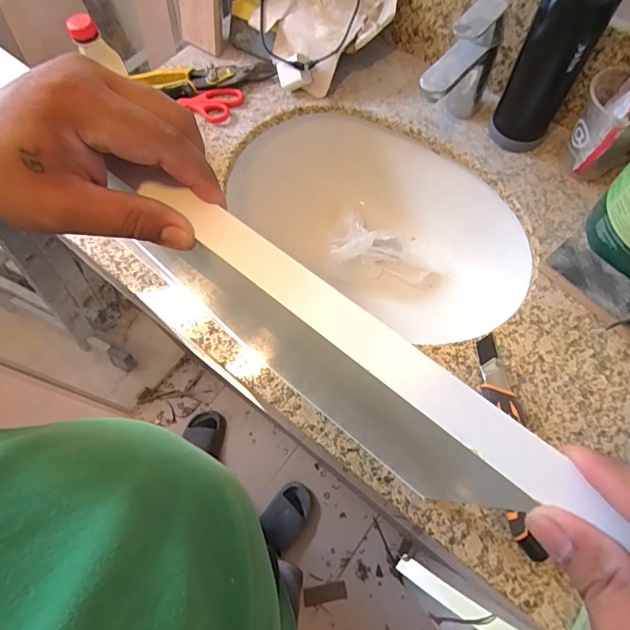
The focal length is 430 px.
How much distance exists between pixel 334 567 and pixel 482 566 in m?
0.898

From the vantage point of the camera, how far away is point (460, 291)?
2.377ft

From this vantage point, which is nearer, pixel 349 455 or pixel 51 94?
pixel 51 94

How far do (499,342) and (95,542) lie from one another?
0.441 metres

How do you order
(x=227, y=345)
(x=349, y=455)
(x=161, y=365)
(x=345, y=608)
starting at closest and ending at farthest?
(x=349, y=455), (x=227, y=345), (x=345, y=608), (x=161, y=365)

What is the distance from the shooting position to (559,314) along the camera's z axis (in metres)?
0.515

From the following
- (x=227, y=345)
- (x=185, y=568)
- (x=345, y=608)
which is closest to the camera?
(x=185, y=568)

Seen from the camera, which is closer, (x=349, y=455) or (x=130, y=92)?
(x=130, y=92)

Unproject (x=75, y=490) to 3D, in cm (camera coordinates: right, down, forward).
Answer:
(-13.7, 10.1, 25.4)

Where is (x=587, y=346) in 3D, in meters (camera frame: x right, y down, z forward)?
(0.322, 0.037, 0.499)

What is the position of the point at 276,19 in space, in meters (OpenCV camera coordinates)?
(-0.059, -0.458, 0.645)

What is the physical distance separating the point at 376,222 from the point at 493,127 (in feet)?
0.798

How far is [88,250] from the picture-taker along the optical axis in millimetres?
578

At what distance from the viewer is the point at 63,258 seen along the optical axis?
1.165m

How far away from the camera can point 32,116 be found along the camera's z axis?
18.5cm

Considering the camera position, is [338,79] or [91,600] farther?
[338,79]

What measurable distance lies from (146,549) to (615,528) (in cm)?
22.6

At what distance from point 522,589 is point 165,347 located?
4.294 ft

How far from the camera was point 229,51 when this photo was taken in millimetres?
727

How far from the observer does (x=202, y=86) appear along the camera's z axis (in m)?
0.673

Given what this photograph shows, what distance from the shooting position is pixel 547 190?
0.583 meters

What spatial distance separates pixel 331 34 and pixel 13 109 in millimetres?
578

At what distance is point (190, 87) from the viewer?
2.216 ft
